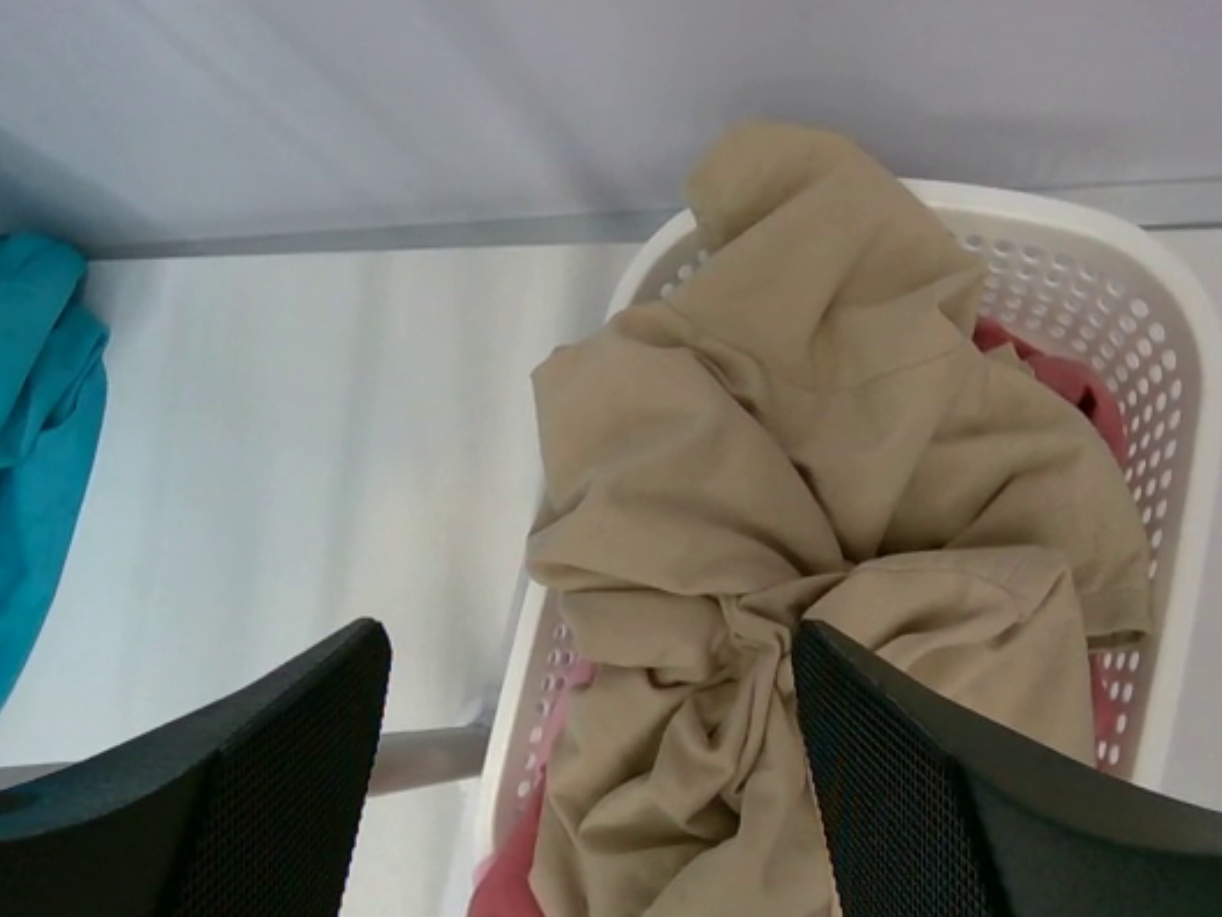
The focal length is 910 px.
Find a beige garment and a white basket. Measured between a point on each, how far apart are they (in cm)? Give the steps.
Beige garment: pixel (778, 427), depth ~ 34.1 cm
White basket: pixel (1081, 283), depth ~ 35.4 cm
Gap across the image ~ 13.6 cm
Depth gap = 35.4 - 34.1 = 1.3 cm
Distance = sqrt(gap across the image**2 + depth gap**2) = sqrt(13.6**2 + 1.3**2) = 13.7 cm
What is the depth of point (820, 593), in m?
0.322
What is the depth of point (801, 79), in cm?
37.6
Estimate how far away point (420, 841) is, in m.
0.477
